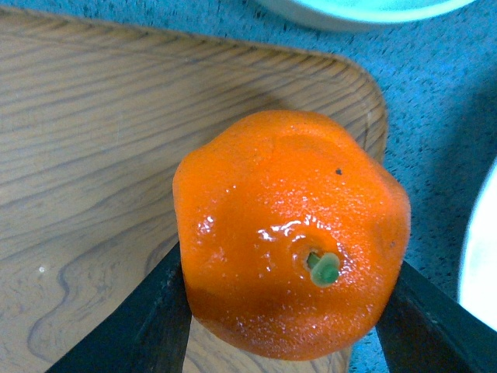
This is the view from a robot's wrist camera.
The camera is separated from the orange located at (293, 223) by 2.8 in.
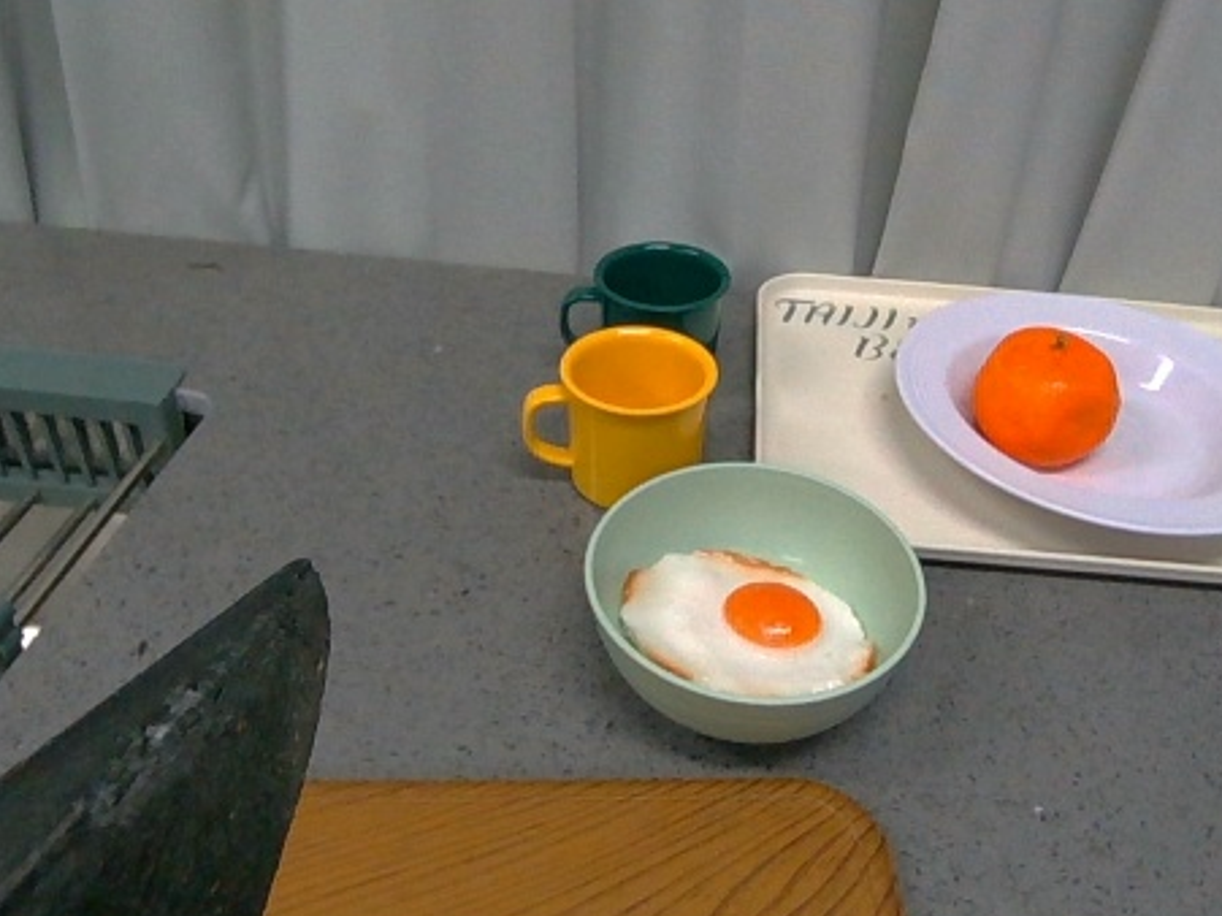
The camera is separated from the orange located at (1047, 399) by 21.7 in.
